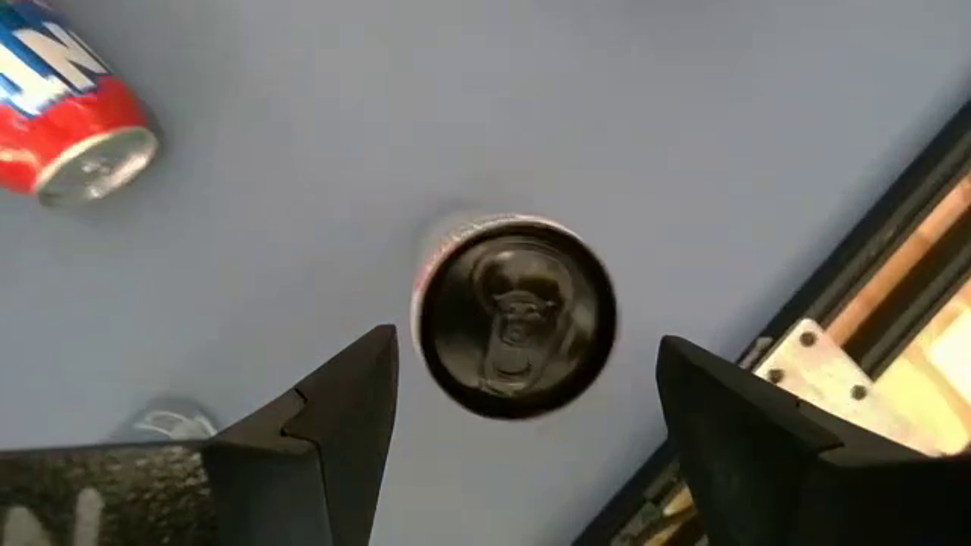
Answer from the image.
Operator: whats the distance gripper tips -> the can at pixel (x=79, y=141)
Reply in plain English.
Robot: From the fingertips, the distance to the can at pixel (x=79, y=141) comes to 20.7 cm.
